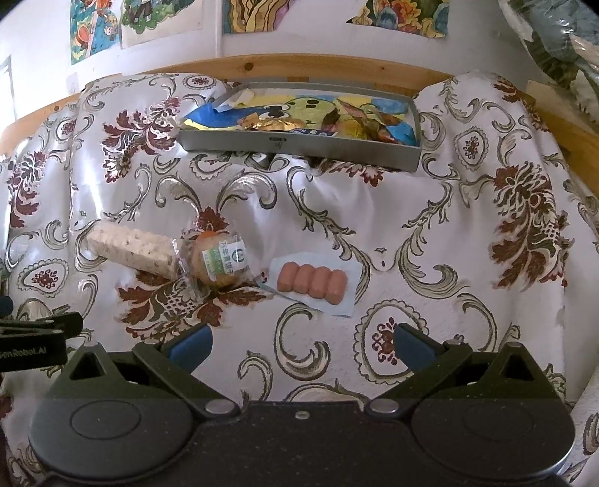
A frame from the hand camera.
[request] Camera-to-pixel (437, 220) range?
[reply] 11.5 inches
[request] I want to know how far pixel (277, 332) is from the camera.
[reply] 8.7 inches
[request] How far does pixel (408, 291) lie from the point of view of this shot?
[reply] 9.7 inches
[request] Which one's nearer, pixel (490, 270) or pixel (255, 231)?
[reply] Pixel (490, 270)
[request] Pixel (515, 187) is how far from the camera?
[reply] 9.6 inches
